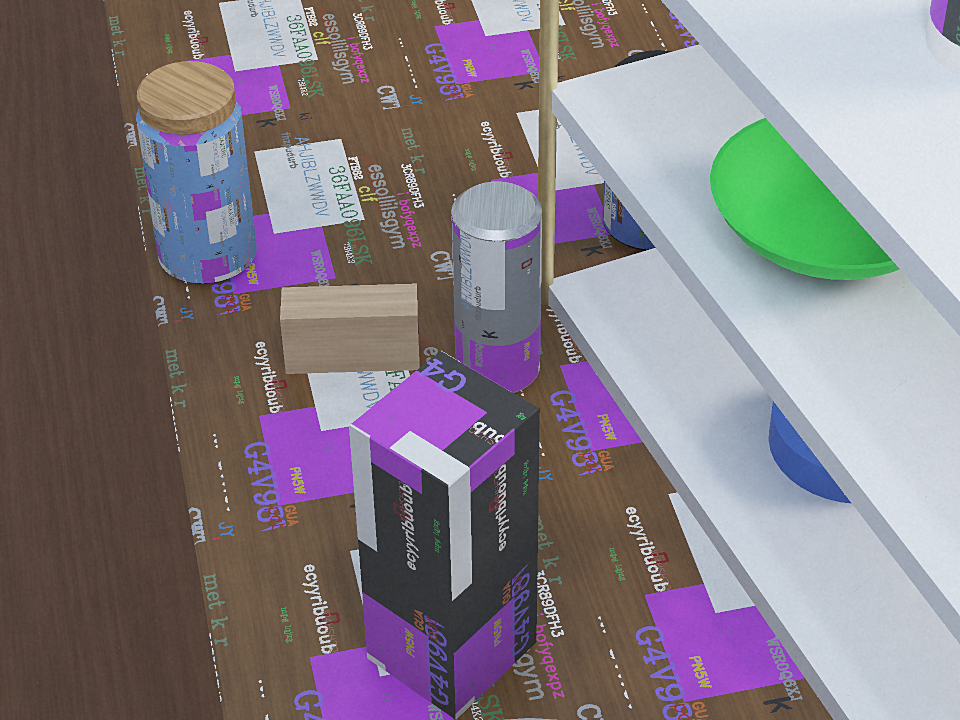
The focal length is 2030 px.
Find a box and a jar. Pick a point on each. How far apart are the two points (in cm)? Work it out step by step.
Box: pixel (447, 530), depth ≈ 98.1 cm
Jar: pixel (196, 172), depth ≈ 126.9 cm
Gap across the image ≈ 25.6 cm
Depth gap = 126.9 − 98.1 = 28.8 cm
Straight-line distance = √(gap across the image² + depth gap²) = √(25.6² + 28.8²) = 38.5 cm
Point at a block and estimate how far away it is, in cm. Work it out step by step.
Pixel: (350, 328)
Opposite edges: (281, 330), (418, 326)
Apparent size = √((418 − 281)² + (330 − 326)²) = 137 px
True size ≈ 8.4 cm
Distance = focal length × true size ÷ apparent size = 2030 × 8.4 ÷ 137 = 124.5 cm
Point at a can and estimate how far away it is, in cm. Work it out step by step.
Pixel: (498, 282)
Opposite edges: (453, 287), (540, 287)
Apparent size = 540 − 453 = 87 px
True size ≈ 5.2 cm
Distance = focal length × true size ÷ apparent size = 2030 × 5.2 ÷ 87 = 121.3 cm
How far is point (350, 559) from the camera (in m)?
1.169
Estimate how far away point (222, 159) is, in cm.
127.2
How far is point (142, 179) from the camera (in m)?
1.421
